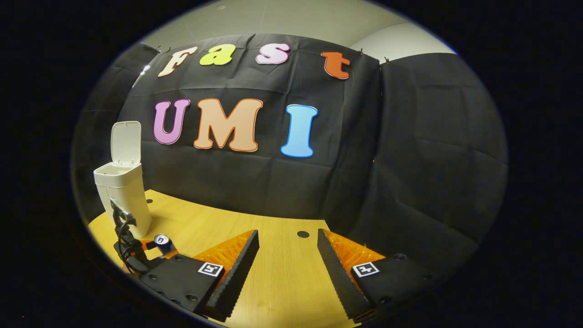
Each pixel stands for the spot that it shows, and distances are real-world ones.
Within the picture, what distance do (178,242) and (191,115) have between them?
2.336ft

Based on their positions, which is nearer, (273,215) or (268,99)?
(268,99)

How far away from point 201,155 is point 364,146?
871 mm

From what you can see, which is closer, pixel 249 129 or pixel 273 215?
pixel 249 129

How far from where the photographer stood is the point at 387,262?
0.207 feet

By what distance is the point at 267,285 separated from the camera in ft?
1.088

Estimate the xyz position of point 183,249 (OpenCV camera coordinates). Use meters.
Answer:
(-0.376, 0.293, 0.380)

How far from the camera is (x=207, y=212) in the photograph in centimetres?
69.0

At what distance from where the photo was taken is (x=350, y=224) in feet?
2.760

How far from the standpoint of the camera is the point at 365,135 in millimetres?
704

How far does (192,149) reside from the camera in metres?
0.679

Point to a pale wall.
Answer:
(282, 18)

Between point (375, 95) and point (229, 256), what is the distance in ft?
3.252

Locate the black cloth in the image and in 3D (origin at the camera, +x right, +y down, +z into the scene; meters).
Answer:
(409, 159), at (0.571, -0.100, 0.527)

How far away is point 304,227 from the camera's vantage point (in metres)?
0.720

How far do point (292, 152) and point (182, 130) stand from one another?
24.82 inches

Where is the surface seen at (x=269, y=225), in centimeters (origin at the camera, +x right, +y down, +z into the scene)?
(-8.7, 26.0, 69.4)

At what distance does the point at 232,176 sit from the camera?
72.8 cm

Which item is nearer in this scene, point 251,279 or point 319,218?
point 251,279
